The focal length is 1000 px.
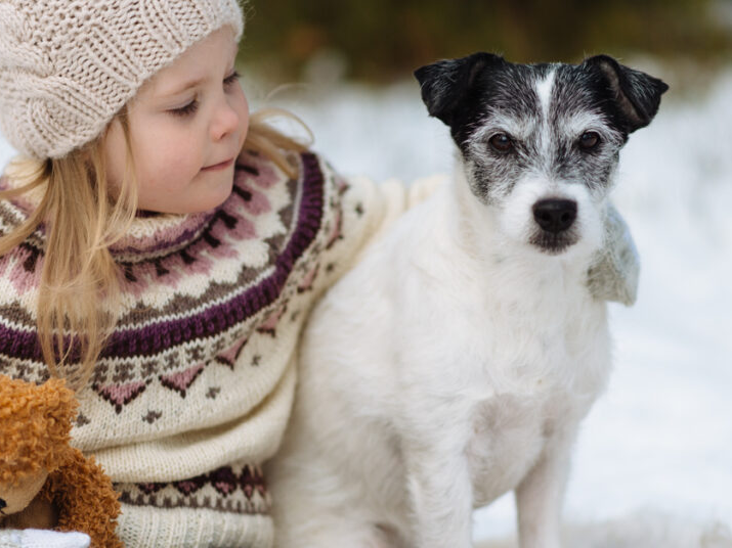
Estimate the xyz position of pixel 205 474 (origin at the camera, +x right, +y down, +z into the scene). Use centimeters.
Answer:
(-39, 49, 245)

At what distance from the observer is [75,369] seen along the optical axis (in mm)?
2263

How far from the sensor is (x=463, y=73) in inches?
81.4

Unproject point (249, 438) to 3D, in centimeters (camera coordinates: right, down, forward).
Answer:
(-28, 40, 245)

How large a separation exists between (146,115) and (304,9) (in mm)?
4250

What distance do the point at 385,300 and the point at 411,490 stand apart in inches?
17.8

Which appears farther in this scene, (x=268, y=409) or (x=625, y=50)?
(x=625, y=50)

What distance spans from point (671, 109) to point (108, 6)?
4600 mm

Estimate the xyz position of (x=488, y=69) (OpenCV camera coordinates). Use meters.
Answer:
(0.26, -0.43, 2.10)

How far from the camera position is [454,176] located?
2.23 meters

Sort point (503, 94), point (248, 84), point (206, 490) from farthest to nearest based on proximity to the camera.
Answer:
point (248, 84), point (206, 490), point (503, 94)

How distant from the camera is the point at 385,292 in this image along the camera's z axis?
241 cm

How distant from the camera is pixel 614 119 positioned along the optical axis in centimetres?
209

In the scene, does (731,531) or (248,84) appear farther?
(248,84)

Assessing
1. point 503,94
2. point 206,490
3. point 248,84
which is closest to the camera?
point 503,94

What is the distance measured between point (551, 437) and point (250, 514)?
2.49 feet

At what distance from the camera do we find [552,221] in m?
1.96

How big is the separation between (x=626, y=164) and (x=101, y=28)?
408cm

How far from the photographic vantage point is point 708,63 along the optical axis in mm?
6192

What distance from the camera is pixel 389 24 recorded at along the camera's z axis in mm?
6152

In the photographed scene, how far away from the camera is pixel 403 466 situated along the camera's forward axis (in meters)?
2.40

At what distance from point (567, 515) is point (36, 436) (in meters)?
1.71
